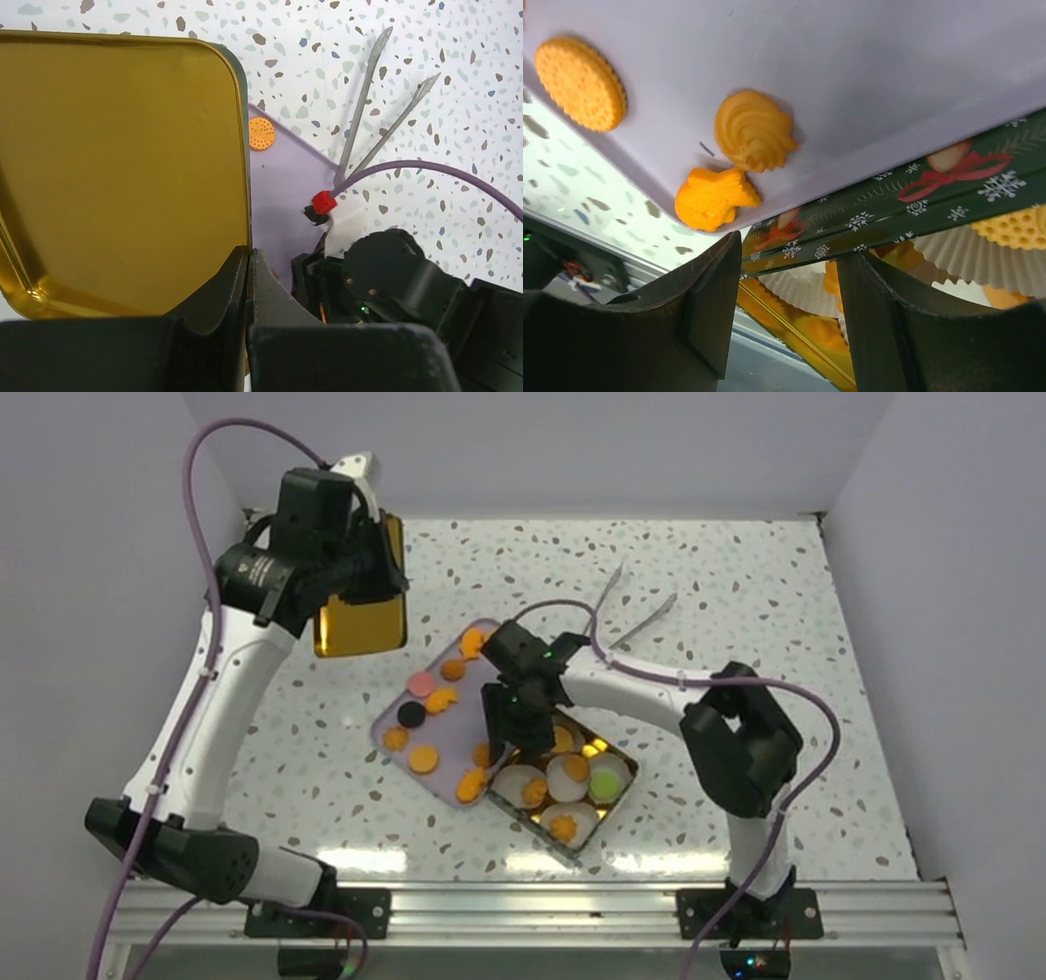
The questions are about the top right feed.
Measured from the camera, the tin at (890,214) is twelve centimetres away.
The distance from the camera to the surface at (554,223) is thirty-two centimetres.
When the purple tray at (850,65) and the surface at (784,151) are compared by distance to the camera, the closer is the purple tray at (850,65).
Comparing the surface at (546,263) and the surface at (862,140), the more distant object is the surface at (546,263).
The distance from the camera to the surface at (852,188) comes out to fourteen centimetres.
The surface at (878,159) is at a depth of fourteen centimetres.
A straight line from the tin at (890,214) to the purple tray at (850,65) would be six centimetres long.
